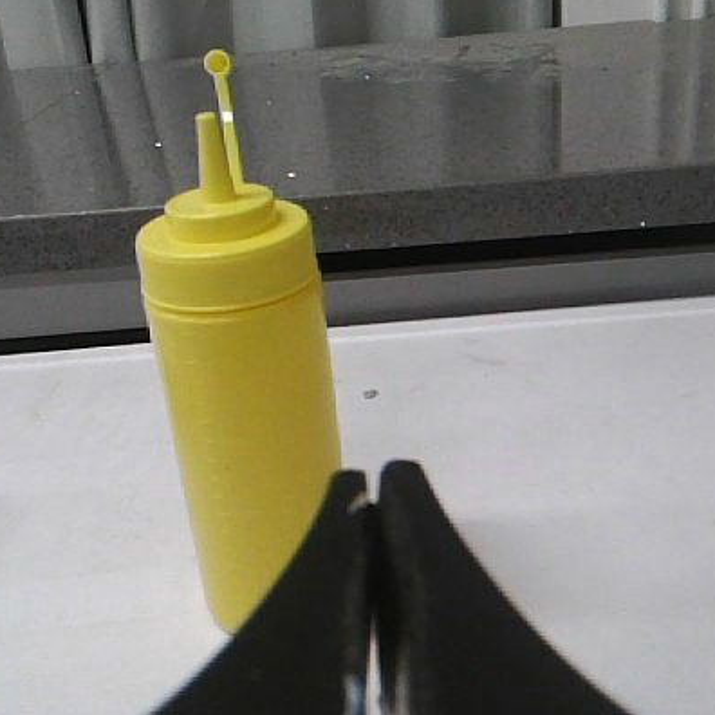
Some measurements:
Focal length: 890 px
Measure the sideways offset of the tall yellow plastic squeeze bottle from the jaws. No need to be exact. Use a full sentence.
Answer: Centering the tool tip on the tall yellow plastic squeeze bottle calls for a sideways translation of 2 inches to the left.
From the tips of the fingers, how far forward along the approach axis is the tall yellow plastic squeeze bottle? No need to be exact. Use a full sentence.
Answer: Along the tool axis, the tall yellow plastic squeeze bottle sits beyond the tool tip by 7 inches.
